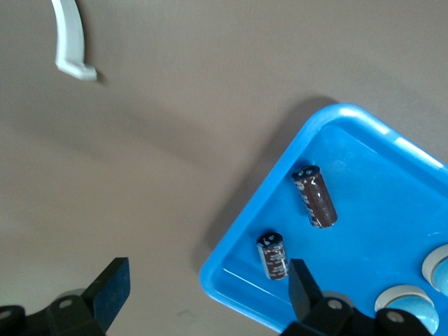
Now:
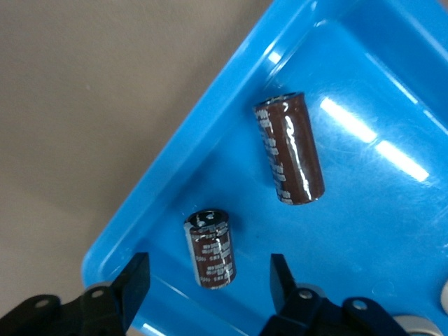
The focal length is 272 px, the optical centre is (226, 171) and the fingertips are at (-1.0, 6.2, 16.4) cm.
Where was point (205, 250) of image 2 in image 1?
[271, 258]
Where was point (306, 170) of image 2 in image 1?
[326, 209]
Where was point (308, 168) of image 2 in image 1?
[326, 208]
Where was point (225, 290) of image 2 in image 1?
[284, 280]
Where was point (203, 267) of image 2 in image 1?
[271, 268]
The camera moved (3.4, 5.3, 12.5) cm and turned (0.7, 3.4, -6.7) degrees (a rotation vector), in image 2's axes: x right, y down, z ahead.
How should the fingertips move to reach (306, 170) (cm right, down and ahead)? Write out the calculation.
Same point in image 1: (326, 209)
Lens distortion: small
With the camera's turn undone = (326, 209) rotated by (-0.7, -3.4, 6.7) degrees = (303, 222)
Shift in y = 222 - 170 = 52 px
Pixels from centre = 222 - 171 = 51 px
Depth = (focal length × move down - pixels from centre × move ahead) / shift = (272 × 5.3 - 51 × 12.5) / 52 = (1441.6 - 637.5) / 52 = 804.1 / 52 = 15.5 cm
Right of the camera = (x - centre x) × depth / focal length = (306 - 226) × 15.5 / 272 = 4.6 cm
Down from the camera = (y - centre y) × depth / focal length = (170 - 171) × 15.5 / 272 = -0.1 cm
Offset = (right, down, depth) - fingertips = (4.6, -0.1, 15.5) - (-1.0, 6.2, 16.4) = (5.6, -6.3, -0.9) cm
Between the fingers? no
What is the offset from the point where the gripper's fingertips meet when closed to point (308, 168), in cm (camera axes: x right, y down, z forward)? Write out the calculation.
Same point in image 1: (326, 208)
Lens distortion: small
With the camera's turn undone = (326, 208) rotated by (-0.7, -3.4, 6.7) degrees = (303, 221)
Shift in y = 221 - 168 = 53 px
Pixels from centre = 221 - 171 = 50 px
Depth = (focal length × move down - pixels from centre × move ahead) / shift = (272 × 5.3 - 50 × 12.5) / 53 = (1441.6 - 625) / 53 = 816.6 / 53 = 15.4 cm
Right of the camera = (x - centre x) × depth / focal length = (308 - 226) × 15.4 / 272 = 4.6 cm
Down from the camera = (y - centre y) × depth / focal length = (168 - 171) × 15.4 / 272 = -0.2 cm
Offset = (right, down, depth) - fingertips = (4.6, -0.2, 15.4) - (-1.0, 6.2, 16.4) = (5.6, -6.4, -1.0) cm
Between the fingers? no
